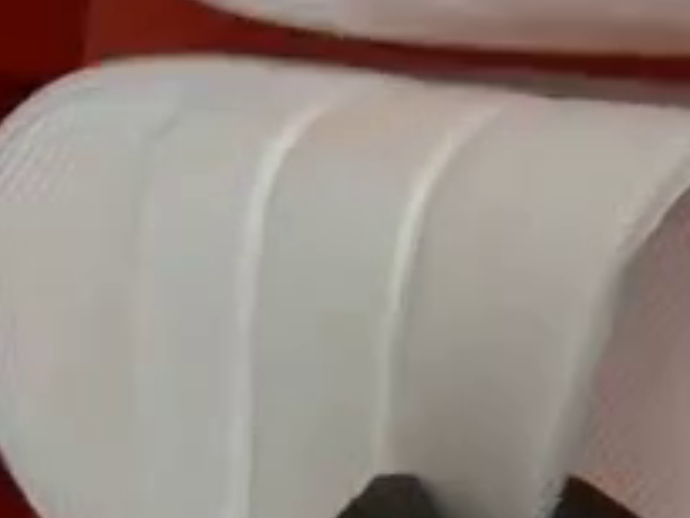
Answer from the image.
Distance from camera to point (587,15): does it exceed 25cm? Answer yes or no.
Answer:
No
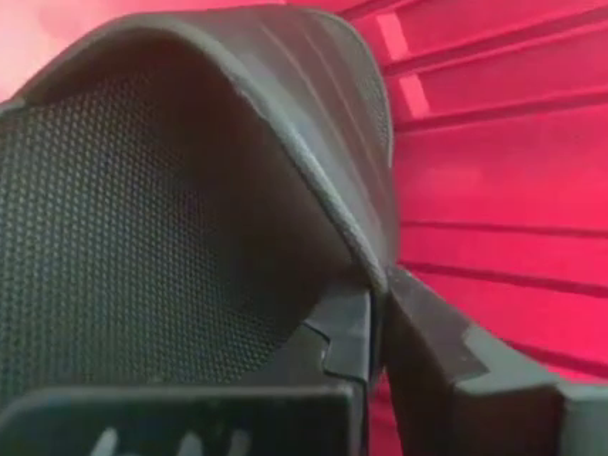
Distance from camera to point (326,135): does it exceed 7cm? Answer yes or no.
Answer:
Yes
